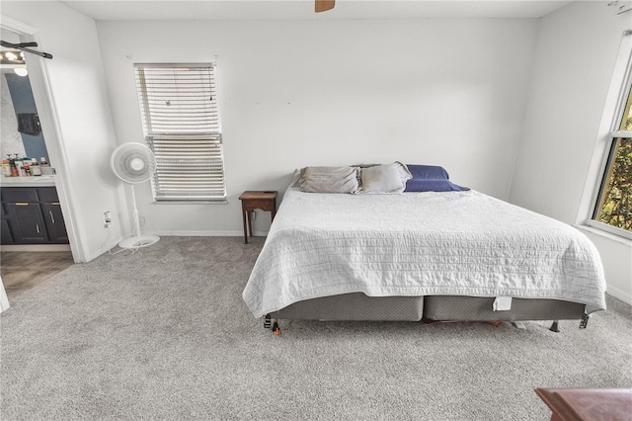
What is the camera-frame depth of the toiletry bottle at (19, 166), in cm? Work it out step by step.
Edge pixels: (17, 153), (20, 176)
Actual span across the line of sight ~ 24.4 cm
Span in pixels = sqrt((20 - 17)**2 + (176 - 153)**2) = 23 px
Focal length ~ 280 px
Distance = focal length * actual span / span in pixels = 280 * 24.4 / 23 = 297.0 cm
